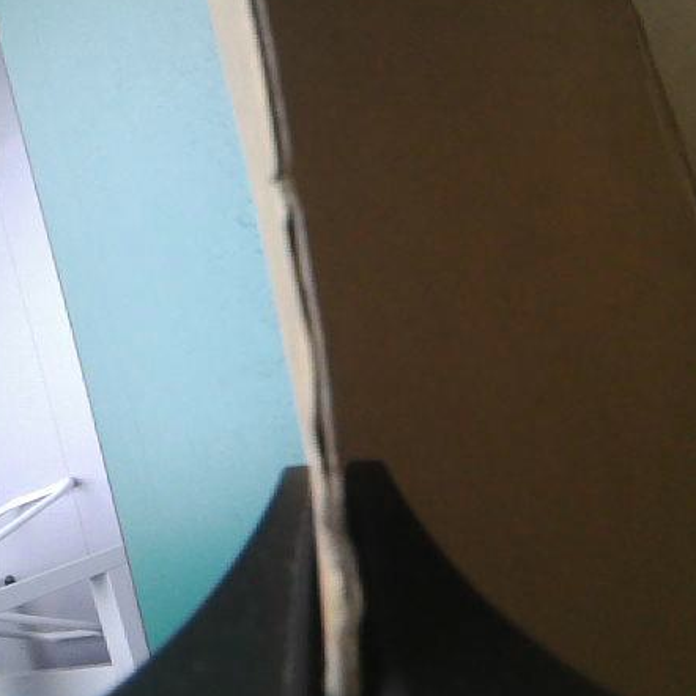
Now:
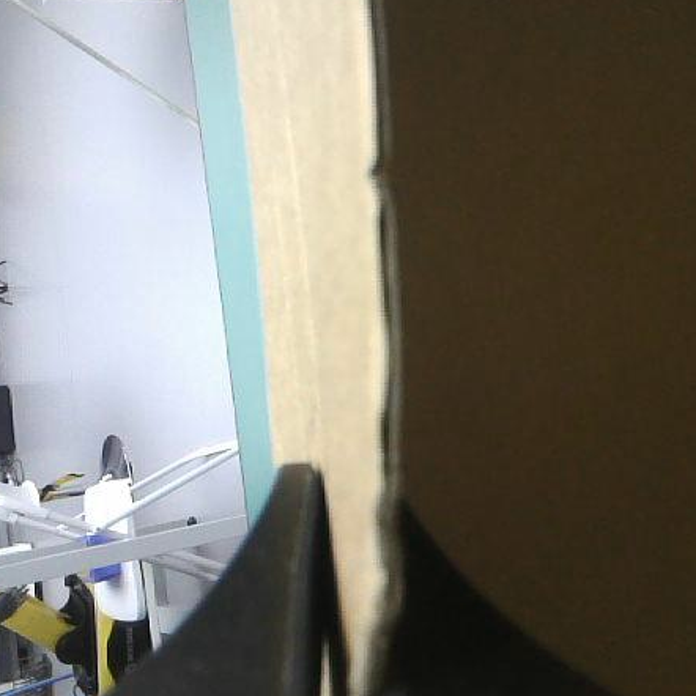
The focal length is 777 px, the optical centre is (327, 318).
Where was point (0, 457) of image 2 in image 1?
out of view
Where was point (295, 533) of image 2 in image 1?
on the gripper
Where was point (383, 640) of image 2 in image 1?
on the gripper
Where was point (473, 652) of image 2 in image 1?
on the gripper
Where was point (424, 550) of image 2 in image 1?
on the gripper
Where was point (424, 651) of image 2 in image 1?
on the gripper
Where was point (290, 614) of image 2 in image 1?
on the gripper
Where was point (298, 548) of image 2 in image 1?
on the gripper
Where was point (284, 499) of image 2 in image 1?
on the gripper
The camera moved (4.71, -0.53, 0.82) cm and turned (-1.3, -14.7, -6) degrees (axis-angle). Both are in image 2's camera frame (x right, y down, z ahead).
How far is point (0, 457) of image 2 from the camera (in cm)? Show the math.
In image 1: out of view, so can't triangulate
Depth ≈ 430.8 cm
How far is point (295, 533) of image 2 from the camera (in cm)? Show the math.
In image 1: it moves with the camera, so can't triangulate
Depth ≈ 9.3 cm
